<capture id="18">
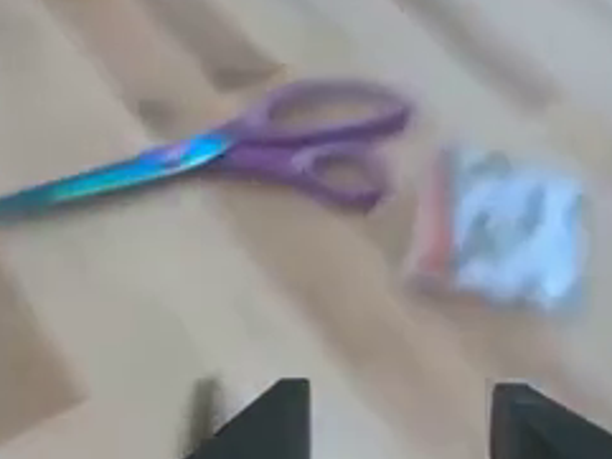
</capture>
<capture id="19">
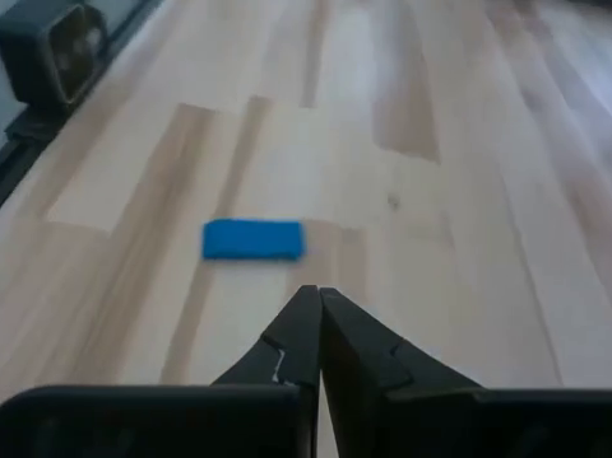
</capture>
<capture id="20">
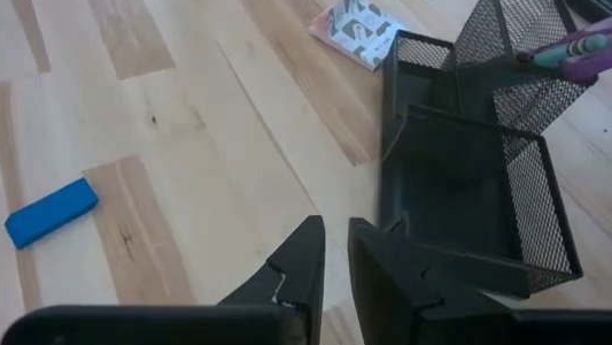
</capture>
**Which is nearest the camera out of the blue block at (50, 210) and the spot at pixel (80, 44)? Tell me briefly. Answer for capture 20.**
That's the blue block at (50, 210).

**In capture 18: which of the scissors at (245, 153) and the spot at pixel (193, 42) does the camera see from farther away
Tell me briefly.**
Probably the spot at pixel (193, 42).

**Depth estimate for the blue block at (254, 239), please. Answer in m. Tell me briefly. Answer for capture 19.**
I'd say 0.201 m.

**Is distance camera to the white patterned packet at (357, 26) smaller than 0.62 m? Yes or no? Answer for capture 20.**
yes

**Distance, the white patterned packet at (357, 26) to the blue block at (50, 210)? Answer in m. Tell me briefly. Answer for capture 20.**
Best guess: 0.300 m.

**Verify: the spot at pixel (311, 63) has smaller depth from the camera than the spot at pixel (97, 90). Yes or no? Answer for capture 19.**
no

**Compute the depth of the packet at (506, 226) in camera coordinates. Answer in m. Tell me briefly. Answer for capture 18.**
0.365 m.

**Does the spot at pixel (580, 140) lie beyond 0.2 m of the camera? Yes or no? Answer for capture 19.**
yes

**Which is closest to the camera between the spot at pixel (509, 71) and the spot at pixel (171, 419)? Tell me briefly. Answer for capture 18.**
The spot at pixel (171, 419), it seems.

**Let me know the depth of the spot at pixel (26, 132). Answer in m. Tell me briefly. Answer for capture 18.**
Roughly 0.373 m.

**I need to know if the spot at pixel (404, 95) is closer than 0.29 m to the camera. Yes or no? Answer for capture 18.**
no

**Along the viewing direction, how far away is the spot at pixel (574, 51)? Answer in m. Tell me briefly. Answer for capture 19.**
Maybe 0.462 m.

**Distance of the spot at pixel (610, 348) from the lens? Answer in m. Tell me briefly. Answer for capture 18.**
It's about 0.341 m away.

